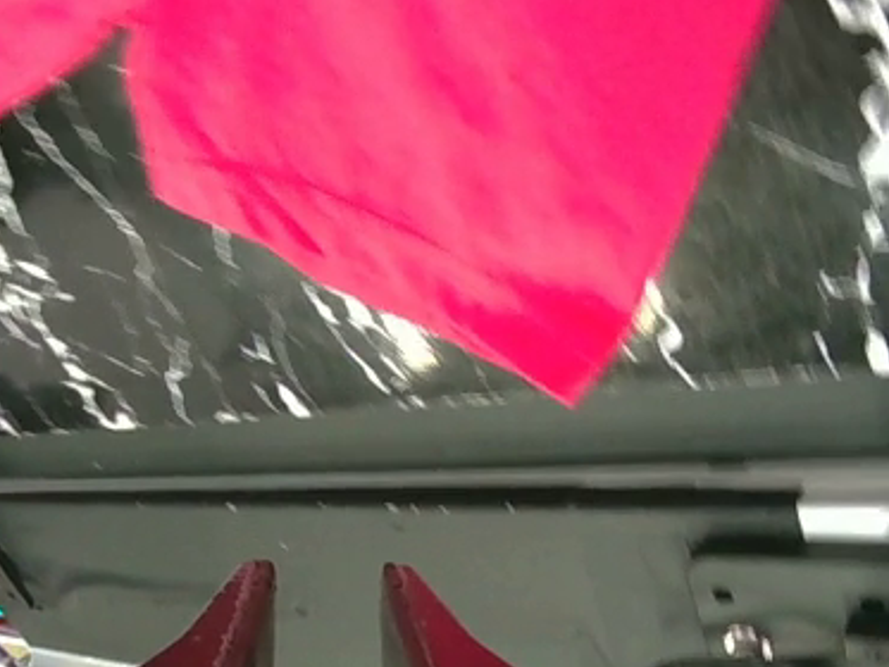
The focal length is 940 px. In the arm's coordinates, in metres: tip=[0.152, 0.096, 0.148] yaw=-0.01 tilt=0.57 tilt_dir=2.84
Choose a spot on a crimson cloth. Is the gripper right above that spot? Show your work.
Crimson cloth: at (451, 89)
Going straight down, the gripper lands at: (608, 234)
Error right in the image ≈ -0.045 m
Error up in the image ≈ 0.030 m
Image right, in the arm's axes = (cos(yaw), sin(yaw)) = (cos(-0.01), sin(-0.01)) = (1.000, -0.010)
Image up, in the arm's axes = (-sin(yaw), cos(yaw)) = (0.010, 1.000)
Move = error right · image right + error up · image up = -0.045 · (1.000, -0.010) + 0.030 · (0.010, 1.000) = (-0.045, 0.030) m
New position = tip + move = (0.152, 0.096) + (-0.045, 0.030) = (0.107, 0.126) m
Length of the move = √((-0.045)² + 0.030²) = 0.054 m
Lined up (within 0.02 m)? 0.054 ≥ 0.02, so no
